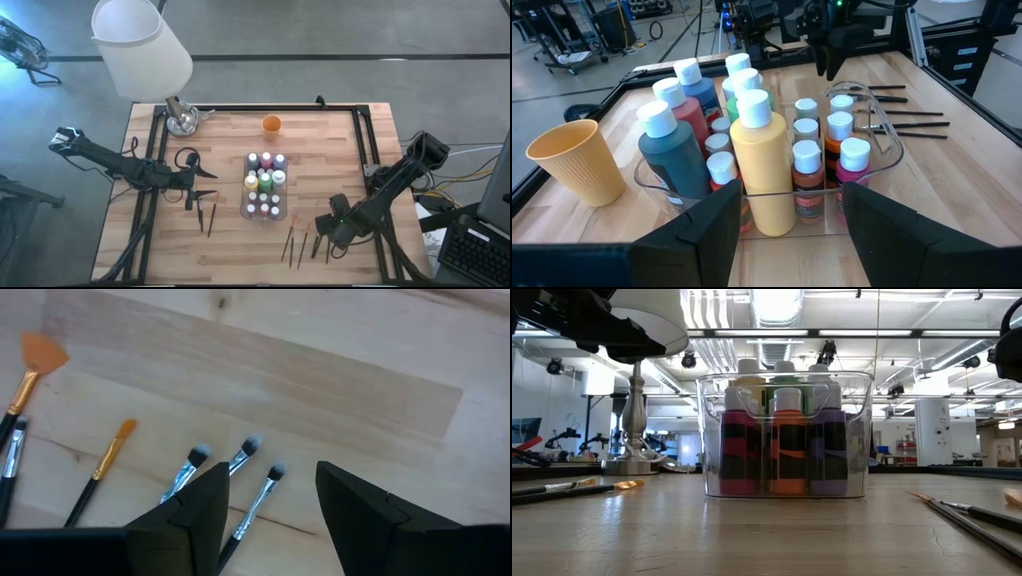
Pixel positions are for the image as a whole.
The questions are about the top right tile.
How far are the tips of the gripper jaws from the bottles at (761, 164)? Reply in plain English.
110 mm, roughly.
